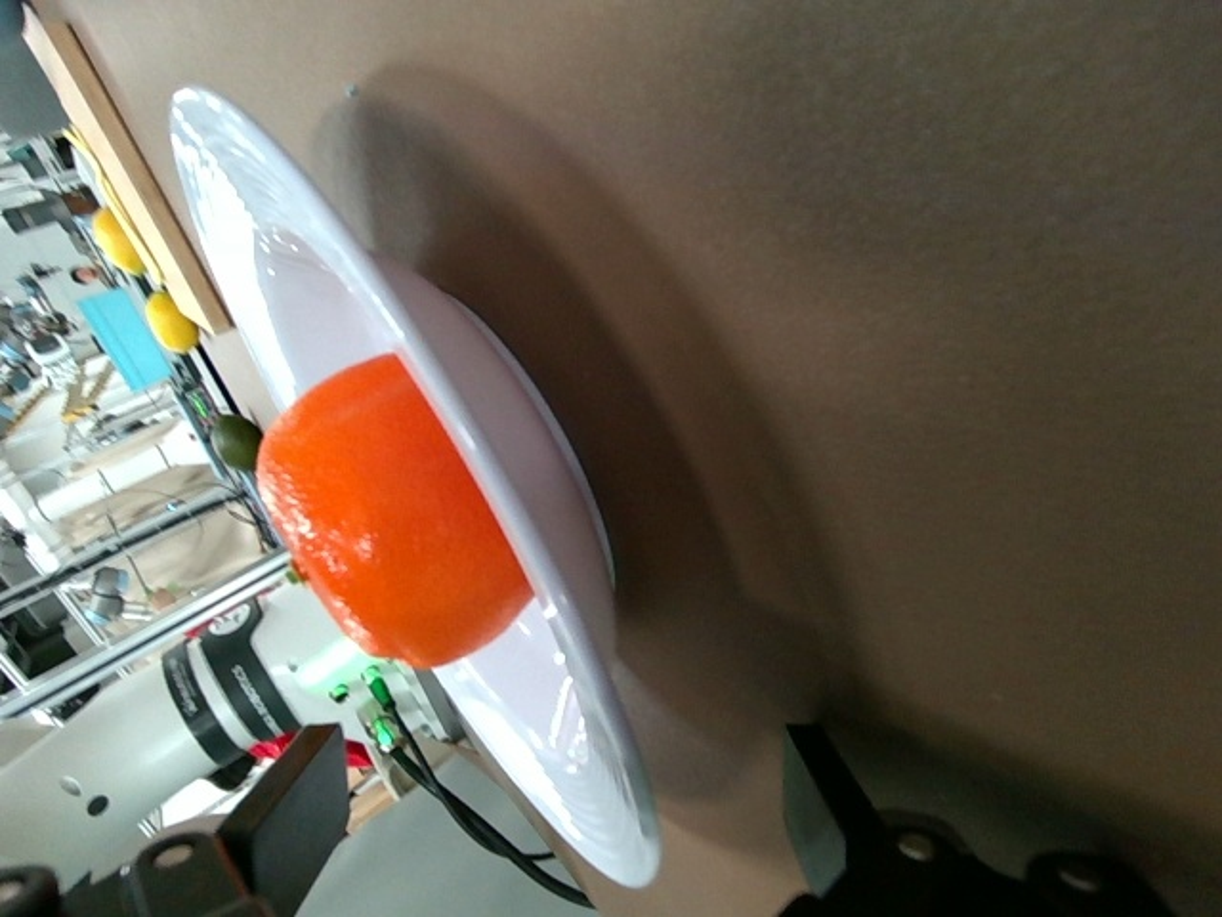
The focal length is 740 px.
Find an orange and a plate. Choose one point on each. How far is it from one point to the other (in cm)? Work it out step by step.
Orange: at (379, 511), depth ≈ 15.0 cm
Plate: at (316, 306), depth ≈ 21.6 cm
Offset across the image ≈ 6.8 cm
Depth offset = 21.6 − 15.0 = 6.6 cm
Total distance = √(offset across the image² + depth offset²) = √(6.8² + 6.6²) = 9.5 cm
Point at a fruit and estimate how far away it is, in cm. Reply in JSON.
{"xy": [176, 333], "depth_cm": 94.8}
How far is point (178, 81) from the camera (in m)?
0.33
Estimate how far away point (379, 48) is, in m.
0.15
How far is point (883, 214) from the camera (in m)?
0.08
